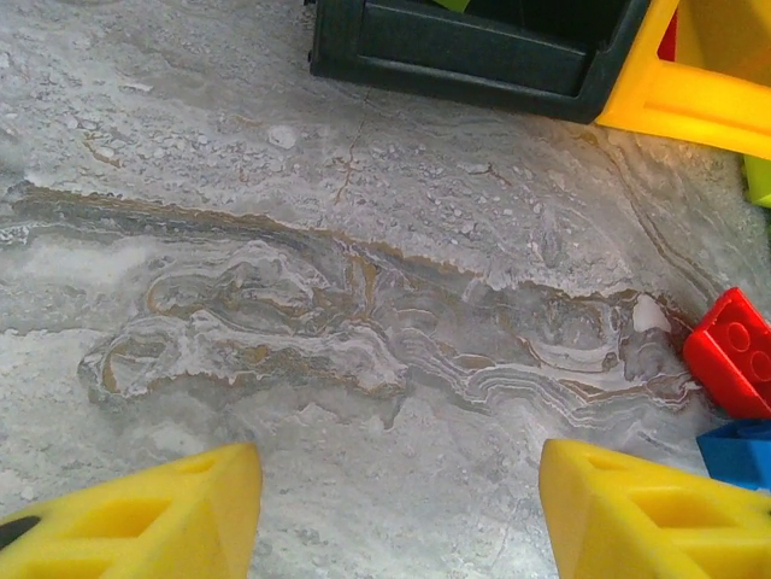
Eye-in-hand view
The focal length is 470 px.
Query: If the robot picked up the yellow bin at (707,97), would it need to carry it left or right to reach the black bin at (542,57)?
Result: left
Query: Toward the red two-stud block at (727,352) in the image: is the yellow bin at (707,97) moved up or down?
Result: down
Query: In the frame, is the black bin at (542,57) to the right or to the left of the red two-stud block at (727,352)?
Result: left
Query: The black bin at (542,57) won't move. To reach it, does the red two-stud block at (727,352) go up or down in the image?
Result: up
